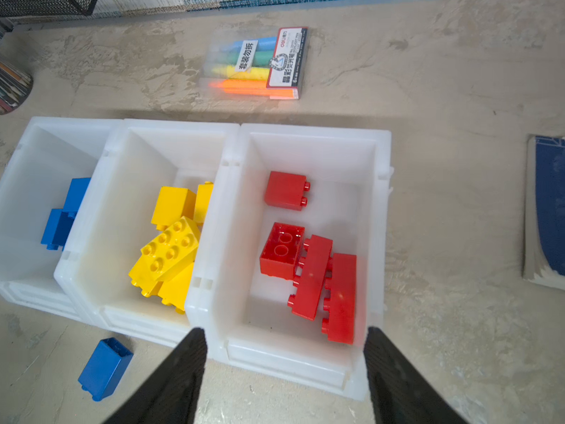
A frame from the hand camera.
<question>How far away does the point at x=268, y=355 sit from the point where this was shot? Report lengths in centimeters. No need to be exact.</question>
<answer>approx. 18 cm</answer>
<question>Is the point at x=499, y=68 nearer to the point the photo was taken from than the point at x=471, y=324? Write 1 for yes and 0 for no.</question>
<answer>0</answer>
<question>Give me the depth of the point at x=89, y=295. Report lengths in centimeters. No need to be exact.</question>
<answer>approx. 21 cm</answer>
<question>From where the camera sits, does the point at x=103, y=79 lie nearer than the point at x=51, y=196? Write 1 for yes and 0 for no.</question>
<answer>0</answer>
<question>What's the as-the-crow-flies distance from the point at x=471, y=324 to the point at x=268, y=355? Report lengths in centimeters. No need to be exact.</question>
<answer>approx. 17 cm</answer>
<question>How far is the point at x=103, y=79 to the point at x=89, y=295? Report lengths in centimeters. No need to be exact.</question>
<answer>approx. 34 cm</answer>
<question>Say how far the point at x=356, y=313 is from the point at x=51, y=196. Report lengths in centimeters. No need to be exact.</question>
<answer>approx. 35 cm</answer>
